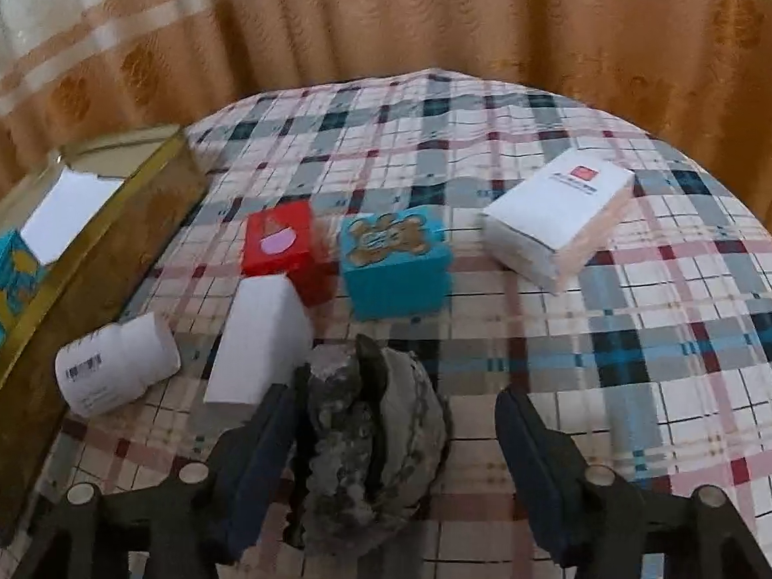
### what is distance of the teal box at (393, 265) to the camera
Answer in cm.
~15.1cm

### Where in the image do you see a white bottle, and how far from the camera (in cm)?
(117, 364), 14.0cm

